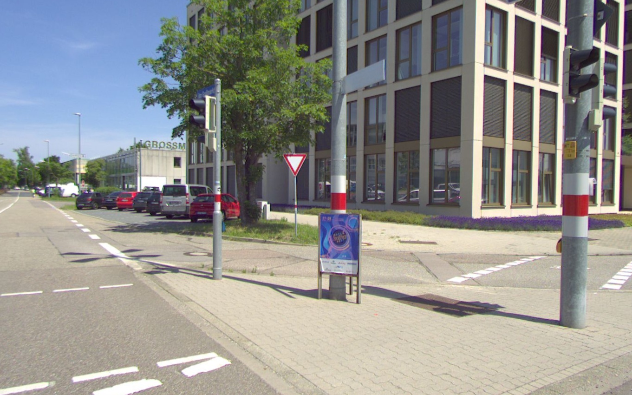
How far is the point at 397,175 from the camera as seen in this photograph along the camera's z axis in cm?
2797

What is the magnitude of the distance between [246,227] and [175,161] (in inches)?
2440

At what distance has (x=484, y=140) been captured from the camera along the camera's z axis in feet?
78.0

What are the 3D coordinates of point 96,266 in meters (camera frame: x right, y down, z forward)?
(-4.63, 1.39, 9.52)

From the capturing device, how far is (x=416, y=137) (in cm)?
2659

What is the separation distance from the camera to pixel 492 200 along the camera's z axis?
2473cm

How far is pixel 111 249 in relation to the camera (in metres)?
12.3

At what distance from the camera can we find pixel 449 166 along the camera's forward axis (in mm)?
24811

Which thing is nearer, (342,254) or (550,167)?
(342,254)

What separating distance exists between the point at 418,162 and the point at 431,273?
18.2 m

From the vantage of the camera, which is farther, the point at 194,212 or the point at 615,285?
the point at 194,212

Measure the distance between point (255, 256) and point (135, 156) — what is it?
65.1 m

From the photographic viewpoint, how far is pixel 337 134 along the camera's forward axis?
1264 inches

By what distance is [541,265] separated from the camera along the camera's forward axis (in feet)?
36.3

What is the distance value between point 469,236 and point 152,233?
1203 cm

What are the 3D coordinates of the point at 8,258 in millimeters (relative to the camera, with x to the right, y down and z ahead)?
(-7081, 1344, 10327)

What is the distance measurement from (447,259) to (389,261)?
69.6 inches

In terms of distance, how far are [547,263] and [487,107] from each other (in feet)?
47.1

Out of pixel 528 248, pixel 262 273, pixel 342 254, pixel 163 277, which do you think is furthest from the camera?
pixel 528 248

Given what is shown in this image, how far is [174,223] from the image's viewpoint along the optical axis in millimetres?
22001

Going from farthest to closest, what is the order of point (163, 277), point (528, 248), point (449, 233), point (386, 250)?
point (449, 233) → point (528, 248) → point (386, 250) → point (163, 277)

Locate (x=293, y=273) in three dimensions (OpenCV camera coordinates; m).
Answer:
(-0.45, 1.44, 8.98)

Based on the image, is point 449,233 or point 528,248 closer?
point 528,248
